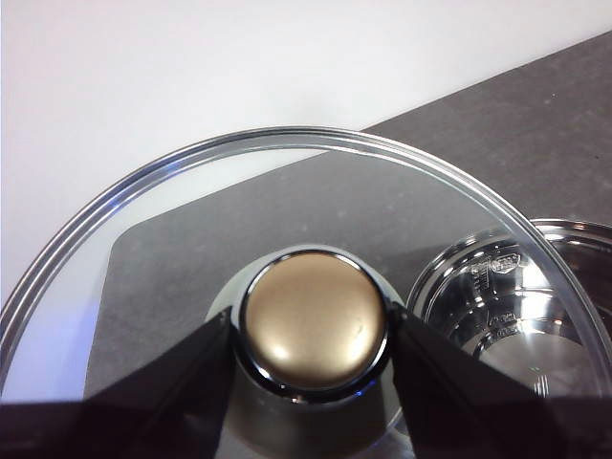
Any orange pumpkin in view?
No.
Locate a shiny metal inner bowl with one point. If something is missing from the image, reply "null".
column 516, row 306
